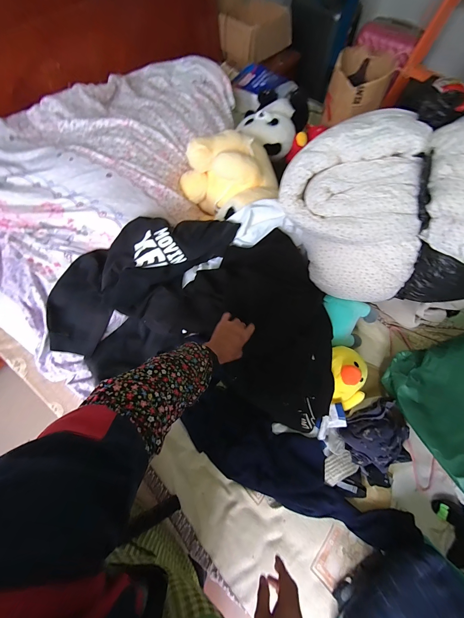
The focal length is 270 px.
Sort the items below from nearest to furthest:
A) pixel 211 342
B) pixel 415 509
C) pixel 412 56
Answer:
pixel 211 342, pixel 415 509, pixel 412 56

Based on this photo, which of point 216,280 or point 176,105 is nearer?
point 216,280

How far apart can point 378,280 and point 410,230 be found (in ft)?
0.416

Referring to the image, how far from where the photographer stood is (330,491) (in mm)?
658

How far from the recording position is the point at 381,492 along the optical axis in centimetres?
67.1

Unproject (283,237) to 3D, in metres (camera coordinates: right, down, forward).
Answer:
(0.142, -0.198, 0.765)

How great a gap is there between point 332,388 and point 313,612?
47.3 cm

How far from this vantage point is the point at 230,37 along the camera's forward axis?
4.678 ft

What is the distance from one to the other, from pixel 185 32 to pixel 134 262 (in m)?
1.435

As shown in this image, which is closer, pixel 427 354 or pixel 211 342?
pixel 211 342

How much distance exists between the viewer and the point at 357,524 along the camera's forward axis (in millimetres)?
649

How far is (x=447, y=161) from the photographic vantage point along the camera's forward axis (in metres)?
0.565

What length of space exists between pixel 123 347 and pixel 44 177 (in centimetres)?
53.3

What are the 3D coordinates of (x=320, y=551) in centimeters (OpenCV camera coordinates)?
(20.5, 56.6, 63.8)

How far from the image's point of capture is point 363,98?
996mm

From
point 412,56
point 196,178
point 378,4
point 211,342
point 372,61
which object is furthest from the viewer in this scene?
point 378,4

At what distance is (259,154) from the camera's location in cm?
86.4

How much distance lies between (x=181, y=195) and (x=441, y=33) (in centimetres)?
169.1

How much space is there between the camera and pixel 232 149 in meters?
0.834

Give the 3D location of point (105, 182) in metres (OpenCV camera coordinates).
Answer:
(-0.357, -0.356, 0.771)

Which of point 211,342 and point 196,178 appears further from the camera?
point 196,178

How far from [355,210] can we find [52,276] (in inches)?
31.35

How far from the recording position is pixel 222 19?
139.0 centimetres
